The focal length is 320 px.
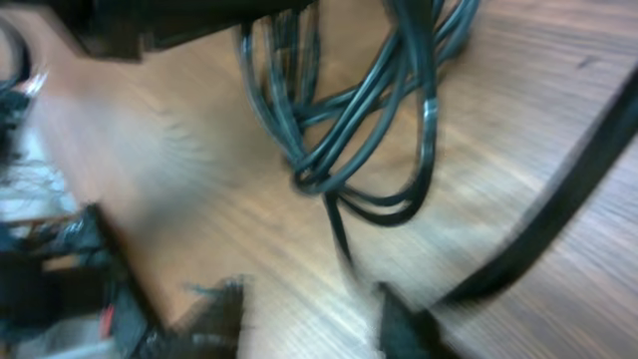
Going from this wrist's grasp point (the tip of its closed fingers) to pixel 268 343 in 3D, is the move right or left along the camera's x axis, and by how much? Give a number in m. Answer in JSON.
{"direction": "left", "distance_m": 0.046}

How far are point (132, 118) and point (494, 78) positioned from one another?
1.579ft

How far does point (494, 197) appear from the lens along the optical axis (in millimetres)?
228

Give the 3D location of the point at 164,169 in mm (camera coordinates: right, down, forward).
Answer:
(-202, -12, 431)

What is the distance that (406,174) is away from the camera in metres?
0.263

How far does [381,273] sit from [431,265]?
0.041 metres

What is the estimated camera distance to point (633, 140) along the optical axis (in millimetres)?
194

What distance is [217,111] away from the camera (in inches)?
15.30

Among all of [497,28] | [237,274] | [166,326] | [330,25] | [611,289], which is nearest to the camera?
[611,289]

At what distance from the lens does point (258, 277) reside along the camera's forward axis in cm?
33.0

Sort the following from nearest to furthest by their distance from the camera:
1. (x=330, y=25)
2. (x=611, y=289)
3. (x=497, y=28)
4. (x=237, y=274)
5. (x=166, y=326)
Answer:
(x=611, y=289)
(x=497, y=28)
(x=330, y=25)
(x=237, y=274)
(x=166, y=326)

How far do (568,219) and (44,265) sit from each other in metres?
0.503

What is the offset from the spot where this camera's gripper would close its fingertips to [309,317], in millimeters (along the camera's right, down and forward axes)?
(-6, 93, 200)

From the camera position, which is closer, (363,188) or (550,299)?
(550,299)

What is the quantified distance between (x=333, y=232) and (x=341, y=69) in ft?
0.502

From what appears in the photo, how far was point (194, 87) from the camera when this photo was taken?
0.416m

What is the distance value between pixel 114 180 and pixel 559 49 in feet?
1.831

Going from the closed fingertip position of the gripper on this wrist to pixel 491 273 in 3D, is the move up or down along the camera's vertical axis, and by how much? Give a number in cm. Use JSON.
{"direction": "down", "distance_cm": 3.2}

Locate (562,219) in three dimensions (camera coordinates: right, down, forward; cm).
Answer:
(15.9, 2.7, 20.7)

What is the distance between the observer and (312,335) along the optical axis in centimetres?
29.1

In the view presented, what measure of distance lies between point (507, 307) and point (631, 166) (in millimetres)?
115

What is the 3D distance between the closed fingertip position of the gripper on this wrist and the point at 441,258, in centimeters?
17.7

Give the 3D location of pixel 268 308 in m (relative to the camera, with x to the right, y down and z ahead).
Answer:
(-0.047, 0.130, 0.319)

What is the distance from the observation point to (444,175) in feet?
0.813

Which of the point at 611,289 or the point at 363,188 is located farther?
the point at 363,188

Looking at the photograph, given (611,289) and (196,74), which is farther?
(196,74)

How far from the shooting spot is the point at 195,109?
410 mm
